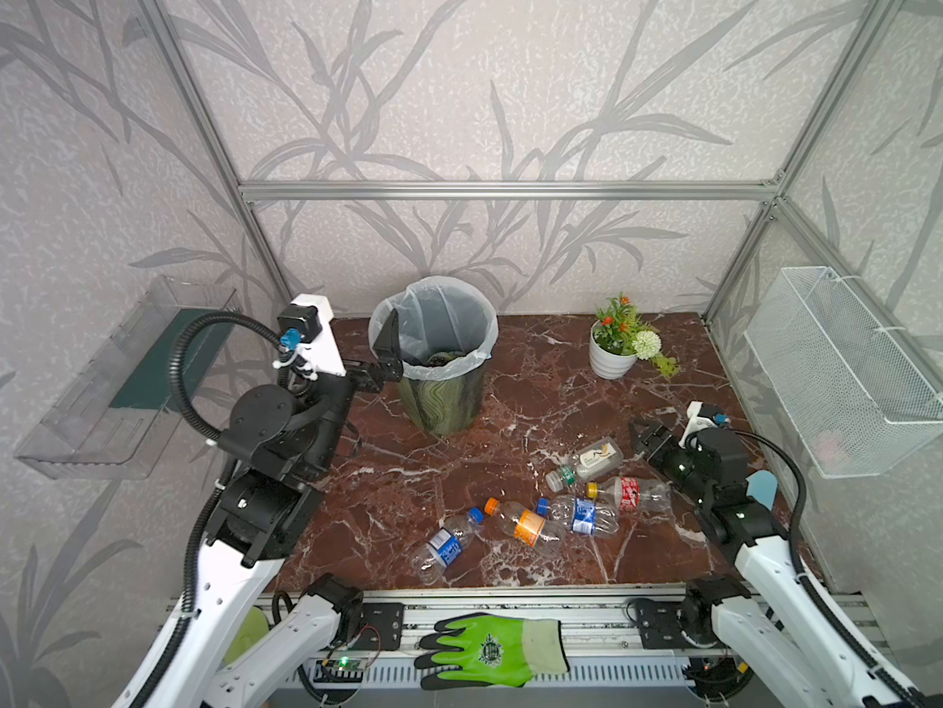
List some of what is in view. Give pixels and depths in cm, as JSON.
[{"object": "white pot with artificial flowers", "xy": [620, 336], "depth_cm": 99.5}]
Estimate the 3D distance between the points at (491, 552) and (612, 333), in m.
0.54
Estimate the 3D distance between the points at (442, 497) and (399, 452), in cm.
14.4
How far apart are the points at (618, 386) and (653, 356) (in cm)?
13.9
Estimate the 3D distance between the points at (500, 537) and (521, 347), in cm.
49.4
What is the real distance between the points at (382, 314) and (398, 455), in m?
0.32
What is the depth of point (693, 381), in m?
1.09
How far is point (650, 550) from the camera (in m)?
0.84
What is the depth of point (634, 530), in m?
0.86
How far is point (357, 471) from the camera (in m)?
0.94
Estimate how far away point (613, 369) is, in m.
1.04
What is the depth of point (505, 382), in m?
1.09
